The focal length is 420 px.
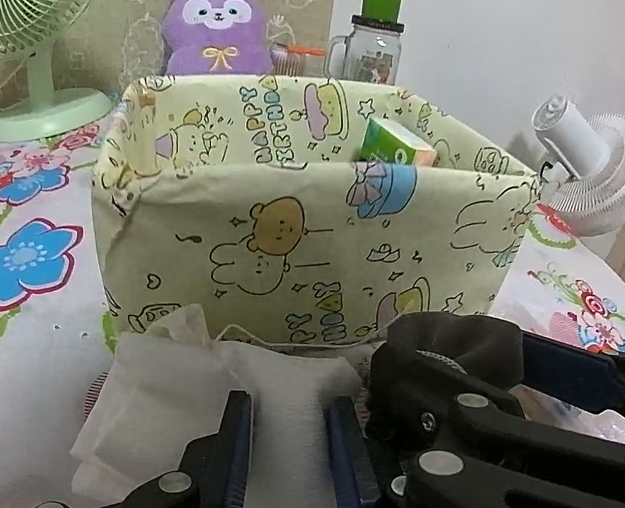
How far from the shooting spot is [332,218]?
148mm

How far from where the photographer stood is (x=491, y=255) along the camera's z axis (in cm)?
19.7

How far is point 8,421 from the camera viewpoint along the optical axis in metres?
0.14

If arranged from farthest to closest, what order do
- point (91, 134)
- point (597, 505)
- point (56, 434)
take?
point (91, 134)
point (56, 434)
point (597, 505)

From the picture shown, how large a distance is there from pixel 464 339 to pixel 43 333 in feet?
0.66

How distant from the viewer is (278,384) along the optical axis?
0.11 m

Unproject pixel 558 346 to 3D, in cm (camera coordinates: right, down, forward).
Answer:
(8.2, 2.8, 11.7)

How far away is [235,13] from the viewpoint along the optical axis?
47.9 cm

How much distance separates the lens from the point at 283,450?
101 millimetres

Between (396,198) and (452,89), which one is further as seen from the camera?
(452,89)

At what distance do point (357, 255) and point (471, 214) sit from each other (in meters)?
0.06

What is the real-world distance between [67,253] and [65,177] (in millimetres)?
127

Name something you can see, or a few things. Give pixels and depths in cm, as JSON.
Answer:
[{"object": "purple plush toy", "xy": [218, 28], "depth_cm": 46.6}, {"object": "green tissue pack", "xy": [393, 144], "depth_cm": 24.6}, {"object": "green lid", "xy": [382, 5], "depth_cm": 47.9}, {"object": "grey drawstring pouch", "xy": [457, 347], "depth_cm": 12.5}, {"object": "white soft pouch", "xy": [181, 401], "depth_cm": 11.1}, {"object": "yellow cartoon-print fabric bin", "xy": [302, 239], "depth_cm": 14.9}]

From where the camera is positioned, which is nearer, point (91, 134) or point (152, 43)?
point (91, 134)

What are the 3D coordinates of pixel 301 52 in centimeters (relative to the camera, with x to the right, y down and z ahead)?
(-1.2, -27.7, 52.4)

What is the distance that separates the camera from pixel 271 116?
26.9cm

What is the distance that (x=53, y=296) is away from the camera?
0.675 ft

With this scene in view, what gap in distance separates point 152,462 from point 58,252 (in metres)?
0.20
